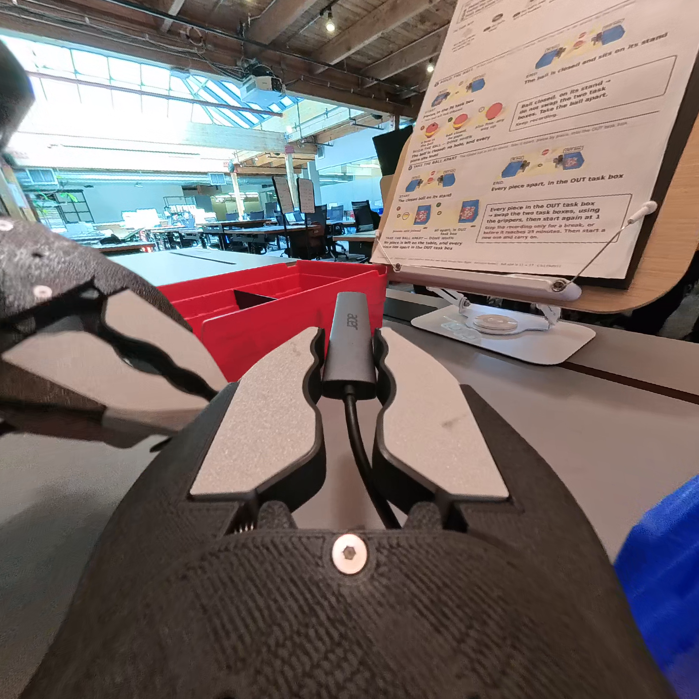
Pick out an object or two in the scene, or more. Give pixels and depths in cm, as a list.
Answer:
- blue box (666,586): 8.5 cm
- document stand (529,151): 32.2 cm
- hub (350,340): 14.1 cm

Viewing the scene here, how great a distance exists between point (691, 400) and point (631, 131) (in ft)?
0.836

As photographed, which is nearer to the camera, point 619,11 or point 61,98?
point 619,11

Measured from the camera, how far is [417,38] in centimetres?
491.8

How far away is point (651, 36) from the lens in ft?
0.883

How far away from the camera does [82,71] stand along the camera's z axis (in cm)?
448.3

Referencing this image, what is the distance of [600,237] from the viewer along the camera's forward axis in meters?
0.271

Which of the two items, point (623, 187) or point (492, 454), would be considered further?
point (623, 187)

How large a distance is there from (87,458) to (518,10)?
0.687 m

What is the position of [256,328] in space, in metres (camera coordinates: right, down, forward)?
(-0.090, -0.020, 0.284)

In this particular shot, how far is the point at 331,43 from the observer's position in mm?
4819

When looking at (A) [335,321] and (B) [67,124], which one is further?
(B) [67,124]

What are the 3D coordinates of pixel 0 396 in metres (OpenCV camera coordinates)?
(-0.127, 0.017, 0.107)

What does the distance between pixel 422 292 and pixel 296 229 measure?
169.7 cm

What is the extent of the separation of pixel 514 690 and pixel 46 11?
6.061m

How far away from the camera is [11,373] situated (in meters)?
0.112

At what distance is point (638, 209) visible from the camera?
25.9 centimetres

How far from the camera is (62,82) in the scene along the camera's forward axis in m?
4.562
